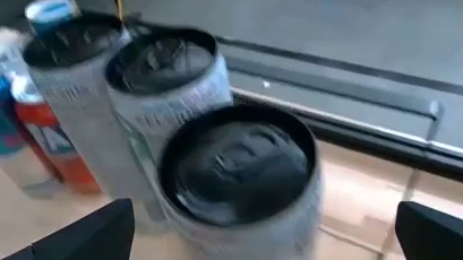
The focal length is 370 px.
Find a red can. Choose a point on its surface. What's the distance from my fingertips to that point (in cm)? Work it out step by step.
Where the fingertips would meet: at (276, 214), depth ~ 10.9 cm
Red can: at (35, 115), depth ~ 30.4 cm
Forward = object depth - fingertip depth = 30.4 - 10.9 = 19.5 cm
Right of the fingertips ~ -18.2 cm
Down from the fingertips ~ -4.9 cm
Total distance = sqrt(forward**2 + right**2 + down**2) = sqrt(19.5**2 + (-18.2)**2 + (-4.9)**2) = 27.1 cm
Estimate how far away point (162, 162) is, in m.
0.15
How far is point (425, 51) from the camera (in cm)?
187.3
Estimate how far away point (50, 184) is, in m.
0.39
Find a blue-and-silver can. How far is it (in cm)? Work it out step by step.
Position in the image: (53, 9)
Opposite edges: (28, 20), (74, 0)
Span in the image = sqrt((74 - 28)**2 + (20 - 0)**2) = 50 px
Actual span ~ 5.2 cm
Depth = focal length * actual span / span in the image = 370 * 5.2 / 50 = 38.5 cm
